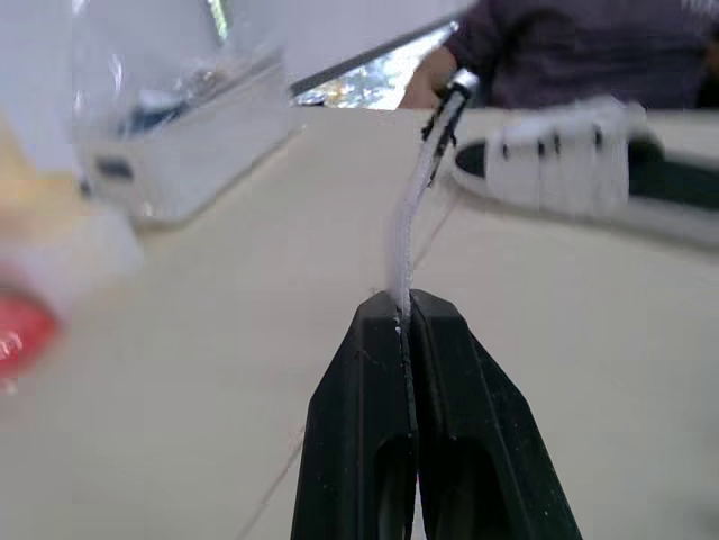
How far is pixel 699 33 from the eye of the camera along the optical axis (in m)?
0.81

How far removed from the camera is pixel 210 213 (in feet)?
1.58

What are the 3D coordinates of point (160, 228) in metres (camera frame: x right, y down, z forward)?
(-0.216, -0.045, 0.473)

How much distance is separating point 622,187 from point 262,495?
0.982 feet

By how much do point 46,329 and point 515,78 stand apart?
34.52 inches

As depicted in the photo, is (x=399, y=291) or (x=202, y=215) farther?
(x=202, y=215)

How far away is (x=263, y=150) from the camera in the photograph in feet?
1.73

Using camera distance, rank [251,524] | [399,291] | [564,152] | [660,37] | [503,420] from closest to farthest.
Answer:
[503,420]
[399,291]
[251,524]
[564,152]
[660,37]

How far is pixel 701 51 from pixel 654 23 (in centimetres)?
10.2

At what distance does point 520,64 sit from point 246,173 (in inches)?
25.12

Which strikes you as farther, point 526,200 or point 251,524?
point 526,200

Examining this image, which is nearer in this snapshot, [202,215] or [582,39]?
[202,215]

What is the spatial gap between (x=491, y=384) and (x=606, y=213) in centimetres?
30.0

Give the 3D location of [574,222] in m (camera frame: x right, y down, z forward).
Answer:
(0.166, -0.038, 0.341)

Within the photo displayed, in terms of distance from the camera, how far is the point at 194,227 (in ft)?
1.52

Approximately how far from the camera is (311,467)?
0.06 metres

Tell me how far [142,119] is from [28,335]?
21.6 centimetres

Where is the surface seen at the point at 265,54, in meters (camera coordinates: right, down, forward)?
(-0.111, -0.252, 0.513)

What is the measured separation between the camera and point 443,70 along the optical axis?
35.60 inches

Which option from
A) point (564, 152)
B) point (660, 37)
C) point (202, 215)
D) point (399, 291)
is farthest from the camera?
point (660, 37)

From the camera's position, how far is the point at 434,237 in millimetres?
363

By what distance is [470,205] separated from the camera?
39.2 cm

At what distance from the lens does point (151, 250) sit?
1.460ft
